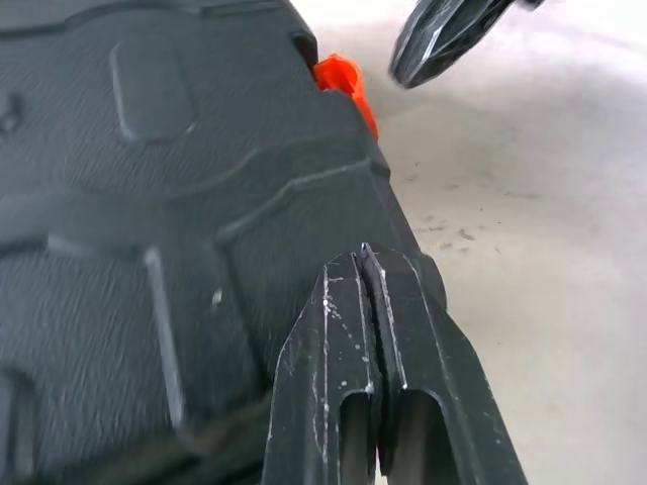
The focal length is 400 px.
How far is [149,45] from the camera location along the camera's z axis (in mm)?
133

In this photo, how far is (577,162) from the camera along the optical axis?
0.21 meters

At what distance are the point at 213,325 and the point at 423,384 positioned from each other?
0.147 feet

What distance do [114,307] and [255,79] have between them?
8.7 centimetres

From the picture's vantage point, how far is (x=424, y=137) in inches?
8.37

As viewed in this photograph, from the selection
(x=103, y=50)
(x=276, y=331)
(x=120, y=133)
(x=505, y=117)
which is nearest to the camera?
(x=276, y=331)

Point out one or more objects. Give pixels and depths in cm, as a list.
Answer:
- ribbed lid (153,202): 9.7 cm

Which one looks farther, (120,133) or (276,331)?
(120,133)

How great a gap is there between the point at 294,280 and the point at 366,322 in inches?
1.22

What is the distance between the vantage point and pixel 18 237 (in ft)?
0.28

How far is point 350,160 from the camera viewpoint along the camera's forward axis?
118 millimetres

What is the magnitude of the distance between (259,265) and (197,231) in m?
0.02

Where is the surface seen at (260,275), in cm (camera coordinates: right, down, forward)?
(-1.5, 0.7, 9.2)

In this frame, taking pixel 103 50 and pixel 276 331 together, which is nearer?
pixel 276 331

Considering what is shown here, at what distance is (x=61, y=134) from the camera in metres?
0.11

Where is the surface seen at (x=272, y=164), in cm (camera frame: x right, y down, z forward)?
(-1.5, -2.2, 11.2)

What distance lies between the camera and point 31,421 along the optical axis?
0.07 m

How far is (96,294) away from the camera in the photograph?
0.08 meters
